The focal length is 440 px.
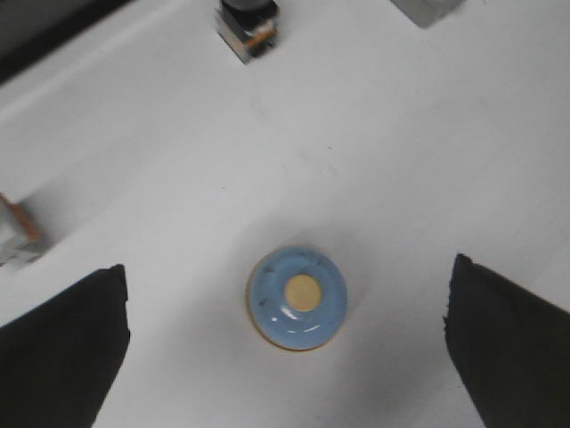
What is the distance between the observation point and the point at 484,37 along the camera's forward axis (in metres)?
0.330

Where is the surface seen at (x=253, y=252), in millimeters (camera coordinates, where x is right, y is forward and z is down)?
(-20, 274, 37)

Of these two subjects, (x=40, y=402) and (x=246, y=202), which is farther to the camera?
(x=246, y=202)

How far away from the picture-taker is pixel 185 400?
24.8 centimetres

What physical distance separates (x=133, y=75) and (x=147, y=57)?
0.055 feet

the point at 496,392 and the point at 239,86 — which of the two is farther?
the point at 239,86

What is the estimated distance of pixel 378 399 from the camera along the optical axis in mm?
254

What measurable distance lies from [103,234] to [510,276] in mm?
257

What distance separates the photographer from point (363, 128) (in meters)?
0.303

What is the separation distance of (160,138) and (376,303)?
0.573 feet

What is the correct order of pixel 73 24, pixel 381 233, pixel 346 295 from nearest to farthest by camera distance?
pixel 346 295
pixel 381 233
pixel 73 24

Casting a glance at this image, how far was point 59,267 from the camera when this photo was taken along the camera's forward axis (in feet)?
0.869

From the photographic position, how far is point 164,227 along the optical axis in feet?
0.902

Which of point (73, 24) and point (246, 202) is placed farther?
point (73, 24)

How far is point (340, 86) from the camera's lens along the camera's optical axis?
1.019 feet

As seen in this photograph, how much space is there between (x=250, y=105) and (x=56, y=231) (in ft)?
0.482

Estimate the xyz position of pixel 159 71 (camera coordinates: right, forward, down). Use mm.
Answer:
(-87, 304, -85)

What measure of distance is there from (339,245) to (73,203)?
0.169 metres

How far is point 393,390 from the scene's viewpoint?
0.840ft

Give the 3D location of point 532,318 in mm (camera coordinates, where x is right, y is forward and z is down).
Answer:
(41, 73, 21)

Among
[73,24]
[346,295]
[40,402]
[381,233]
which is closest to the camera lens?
[40,402]

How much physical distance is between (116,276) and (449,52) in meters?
0.304

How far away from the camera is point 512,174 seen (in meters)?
0.300
